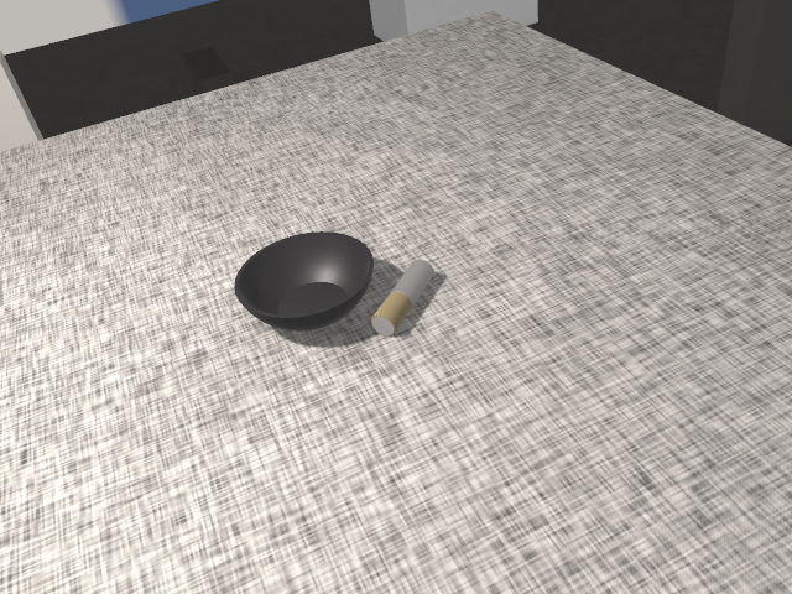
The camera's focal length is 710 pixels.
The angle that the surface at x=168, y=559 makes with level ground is 0 deg.
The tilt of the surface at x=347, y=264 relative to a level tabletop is 54 deg.
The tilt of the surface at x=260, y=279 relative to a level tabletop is 59 deg.
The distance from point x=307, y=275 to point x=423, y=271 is 9 cm.
